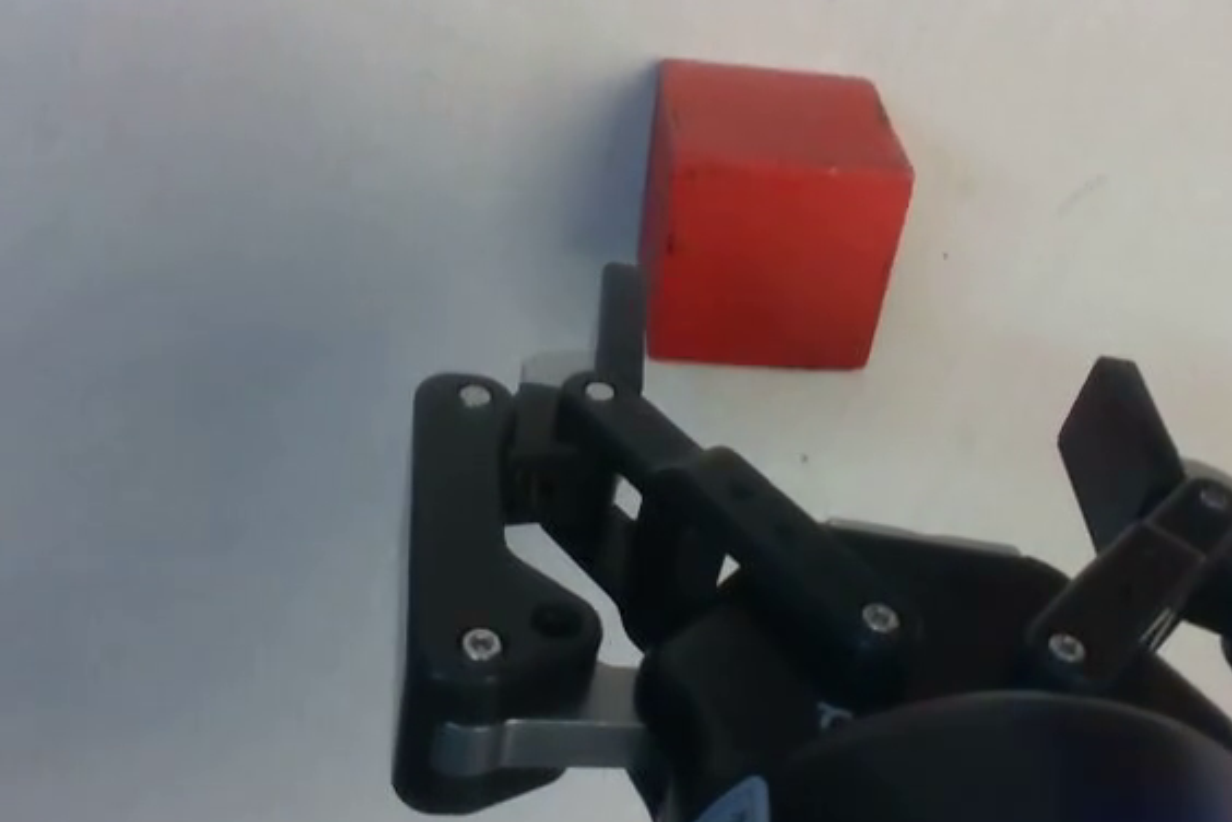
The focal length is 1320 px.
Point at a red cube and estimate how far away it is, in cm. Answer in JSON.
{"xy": [770, 213], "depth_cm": 27.1}
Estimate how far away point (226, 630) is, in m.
0.399
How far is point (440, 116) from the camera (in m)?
0.305
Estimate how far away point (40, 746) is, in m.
0.424
